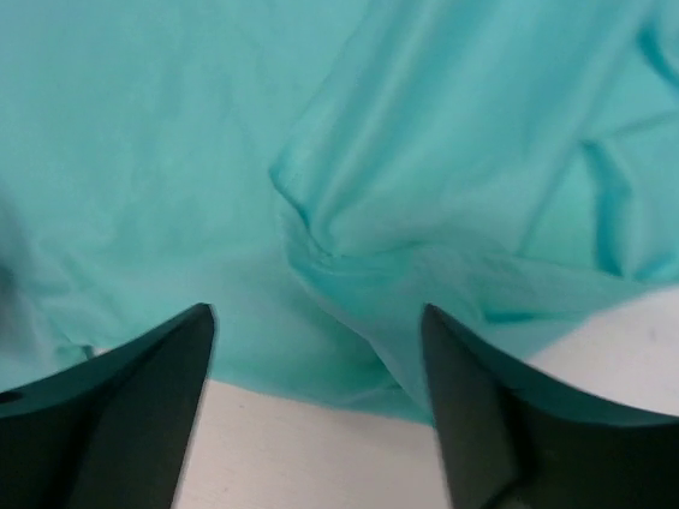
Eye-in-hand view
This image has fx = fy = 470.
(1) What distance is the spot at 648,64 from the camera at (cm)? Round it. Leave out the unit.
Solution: 21
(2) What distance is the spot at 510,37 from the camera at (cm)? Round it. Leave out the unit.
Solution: 22
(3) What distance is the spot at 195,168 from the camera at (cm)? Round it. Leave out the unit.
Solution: 26
